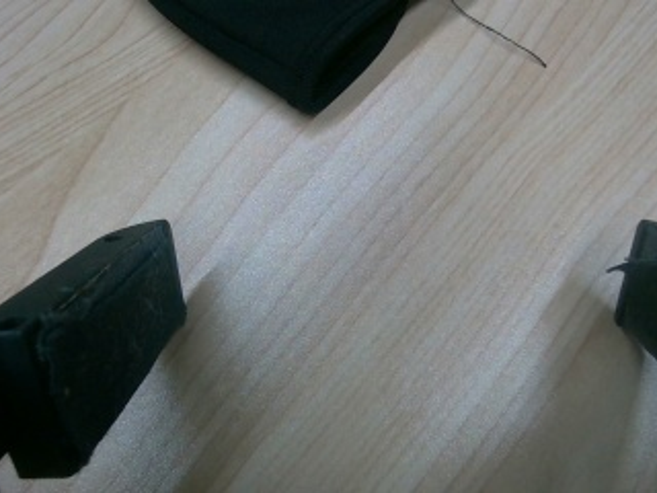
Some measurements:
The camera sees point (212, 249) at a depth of 10.3 centimetres.
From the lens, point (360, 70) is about 11.8 centimetres away.
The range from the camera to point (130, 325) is 7.2 centimetres.
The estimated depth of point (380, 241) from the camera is 10.0 centimetres.
